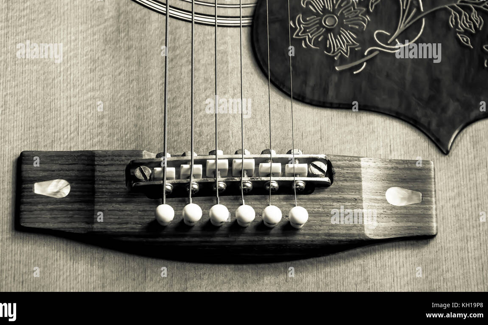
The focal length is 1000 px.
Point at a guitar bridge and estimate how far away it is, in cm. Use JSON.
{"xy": [229, 175], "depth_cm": 41.5}
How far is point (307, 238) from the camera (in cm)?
41.4
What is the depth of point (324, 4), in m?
0.469
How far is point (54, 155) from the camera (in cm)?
43.1
